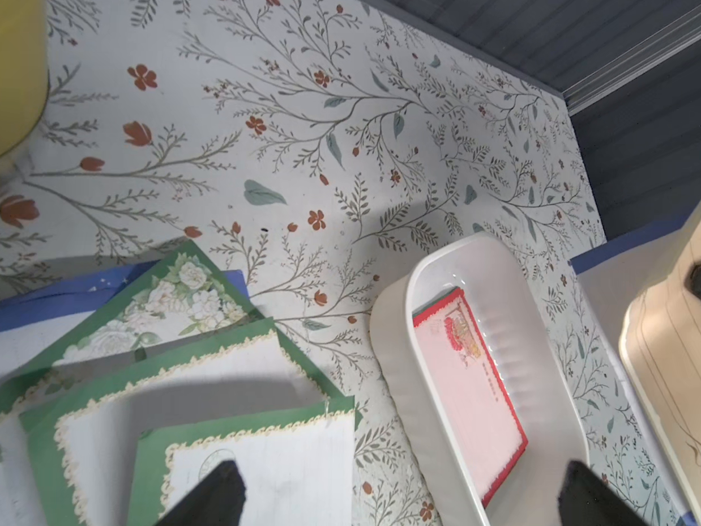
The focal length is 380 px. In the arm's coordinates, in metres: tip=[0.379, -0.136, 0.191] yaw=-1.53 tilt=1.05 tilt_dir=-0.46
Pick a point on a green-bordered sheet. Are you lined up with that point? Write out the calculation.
Green-bordered sheet: pixel (293, 449)
Spot straight below the gripper: (205, 454)
Error right in the image ~ 0.043 m
Error up in the image ~ 0.001 m
Image right, in the arm's axes = (cos(yaw), sin(yaw)) = (cos(-1.53), sin(-1.53)) = (0.041, -0.999)
Image up, in the arm's axes = (-sin(yaw), cos(yaw)) = (0.999, 0.041)
Move = error right * image right + error up * image up = 0.043 * (0.041, -0.999) + 0.001 * (0.999, 0.041) = (0.003, -0.043) m
Goal = tip + move = (0.379, -0.136) + (0.003, -0.043) = (0.382, -0.179) m
Length of the move = sqrt(0.003**2 + (-0.043)**2) = 0.043 m
Lined up (within 0.02 m)? 0.043 >= 0.02, so no
